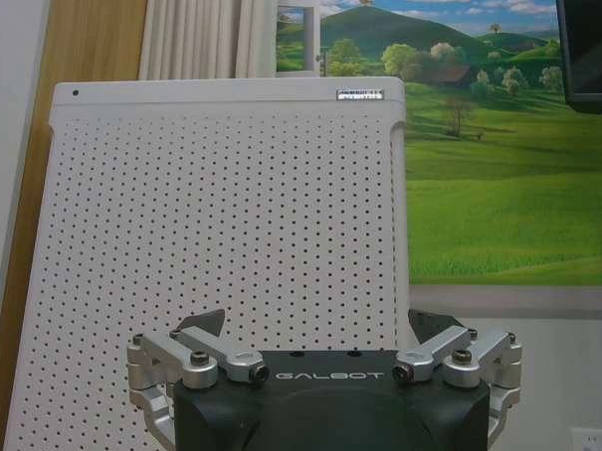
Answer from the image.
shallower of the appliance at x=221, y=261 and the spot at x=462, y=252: The appliance at x=221, y=261.
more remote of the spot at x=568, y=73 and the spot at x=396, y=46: The spot at x=396, y=46.
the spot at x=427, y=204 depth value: 108 cm.
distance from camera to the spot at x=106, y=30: 88 cm.
